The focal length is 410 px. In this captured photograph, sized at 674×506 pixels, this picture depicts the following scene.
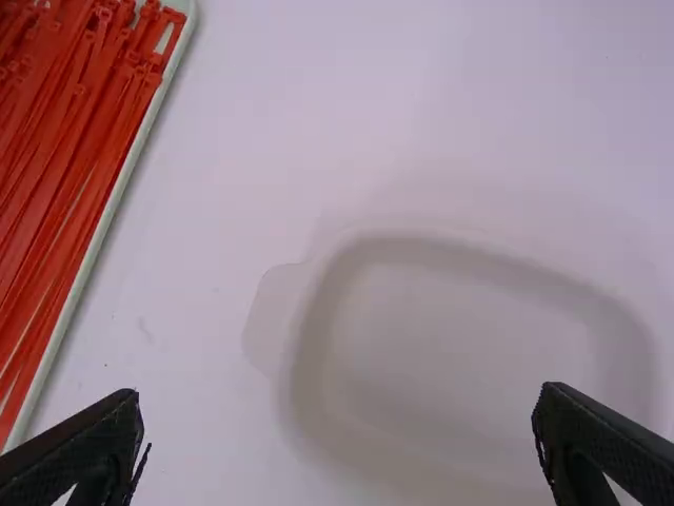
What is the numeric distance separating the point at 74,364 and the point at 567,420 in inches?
11.47

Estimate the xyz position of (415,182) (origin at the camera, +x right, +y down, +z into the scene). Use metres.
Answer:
(0.051, -0.050, 0.274)

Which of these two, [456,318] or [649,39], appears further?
[649,39]

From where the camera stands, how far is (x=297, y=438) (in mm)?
240

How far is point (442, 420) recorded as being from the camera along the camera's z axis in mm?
242

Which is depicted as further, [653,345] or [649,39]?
[649,39]

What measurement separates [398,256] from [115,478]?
0.670 ft

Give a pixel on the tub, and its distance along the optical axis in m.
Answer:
(463, 349), 0.249 m

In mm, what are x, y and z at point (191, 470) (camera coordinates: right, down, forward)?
(-90, 130, 250)

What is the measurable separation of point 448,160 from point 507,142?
41 millimetres

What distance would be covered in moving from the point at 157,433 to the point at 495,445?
0.671 feet

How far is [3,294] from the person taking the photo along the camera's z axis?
277mm

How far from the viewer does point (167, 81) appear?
299 millimetres

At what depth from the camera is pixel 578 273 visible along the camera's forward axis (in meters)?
0.253

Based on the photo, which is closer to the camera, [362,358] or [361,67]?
[362,358]

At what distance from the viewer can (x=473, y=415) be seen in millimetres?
241

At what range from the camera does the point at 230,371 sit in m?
0.260

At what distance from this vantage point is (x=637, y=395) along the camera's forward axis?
0.223m
